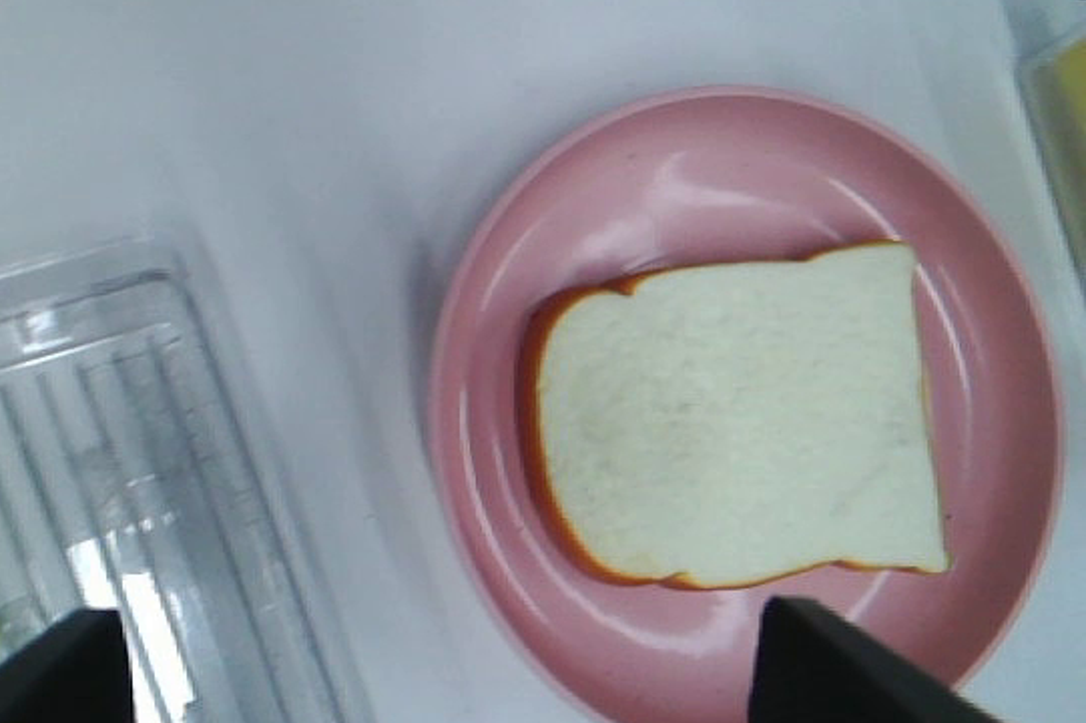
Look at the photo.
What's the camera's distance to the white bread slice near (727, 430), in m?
0.306 m.
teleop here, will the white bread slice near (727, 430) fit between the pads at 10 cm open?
No.
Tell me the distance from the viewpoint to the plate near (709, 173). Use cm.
32.8 cm.
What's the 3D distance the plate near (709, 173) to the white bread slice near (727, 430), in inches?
3.4 in.
